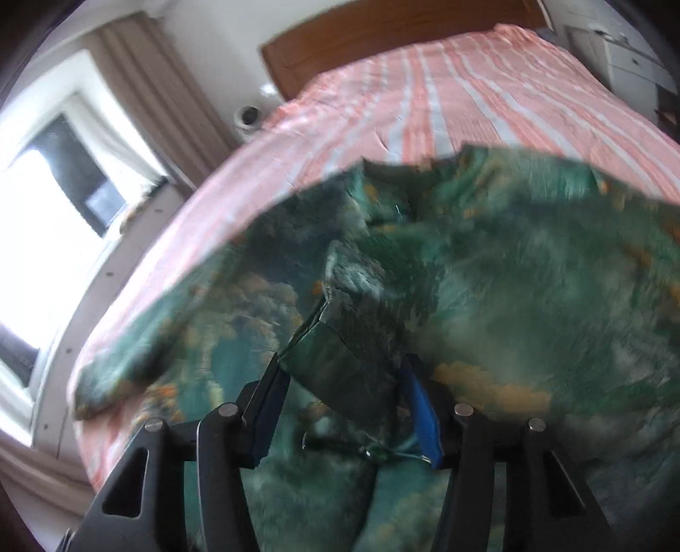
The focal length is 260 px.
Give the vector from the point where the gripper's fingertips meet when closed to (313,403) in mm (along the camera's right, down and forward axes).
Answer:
(-19, 31, 18)

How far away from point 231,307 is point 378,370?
17.2cm

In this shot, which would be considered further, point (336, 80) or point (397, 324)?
point (336, 80)

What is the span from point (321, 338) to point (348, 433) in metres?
0.063

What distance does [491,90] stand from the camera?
17.94 inches

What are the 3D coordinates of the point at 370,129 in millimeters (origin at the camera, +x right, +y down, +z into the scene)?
(60, -351, 489)

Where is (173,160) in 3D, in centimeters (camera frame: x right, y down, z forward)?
(-123.8, -95.8, 143.9)

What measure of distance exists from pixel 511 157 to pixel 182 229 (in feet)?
2.220

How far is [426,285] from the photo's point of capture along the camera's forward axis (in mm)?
162

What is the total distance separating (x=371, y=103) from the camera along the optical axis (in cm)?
66.8

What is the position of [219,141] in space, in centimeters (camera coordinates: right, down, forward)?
(-102.5, -124.9, 174.2)

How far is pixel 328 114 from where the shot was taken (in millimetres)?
758

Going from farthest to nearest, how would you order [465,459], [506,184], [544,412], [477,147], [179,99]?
[179,99], [477,147], [506,184], [544,412], [465,459]

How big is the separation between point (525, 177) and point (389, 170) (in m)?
0.147

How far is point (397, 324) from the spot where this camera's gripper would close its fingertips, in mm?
41

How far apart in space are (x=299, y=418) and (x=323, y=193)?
0.233 m

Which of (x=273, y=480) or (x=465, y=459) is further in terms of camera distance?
(x=273, y=480)

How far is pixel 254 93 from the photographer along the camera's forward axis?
148.1 cm

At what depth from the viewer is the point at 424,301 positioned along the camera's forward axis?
0.517ft

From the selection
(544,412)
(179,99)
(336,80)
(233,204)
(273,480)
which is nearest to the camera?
(544,412)

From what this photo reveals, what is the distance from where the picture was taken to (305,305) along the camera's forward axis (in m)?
0.206

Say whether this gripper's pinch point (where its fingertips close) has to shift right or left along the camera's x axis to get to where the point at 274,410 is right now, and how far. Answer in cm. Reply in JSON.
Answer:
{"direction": "left", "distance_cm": 2.7}

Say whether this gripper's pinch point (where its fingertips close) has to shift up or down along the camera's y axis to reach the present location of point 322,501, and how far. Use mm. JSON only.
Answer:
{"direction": "down", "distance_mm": 73}

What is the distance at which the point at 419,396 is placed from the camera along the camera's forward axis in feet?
0.285

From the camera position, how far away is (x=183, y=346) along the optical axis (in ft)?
0.738

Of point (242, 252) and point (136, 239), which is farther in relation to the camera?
point (136, 239)

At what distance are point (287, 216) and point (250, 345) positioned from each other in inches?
5.96
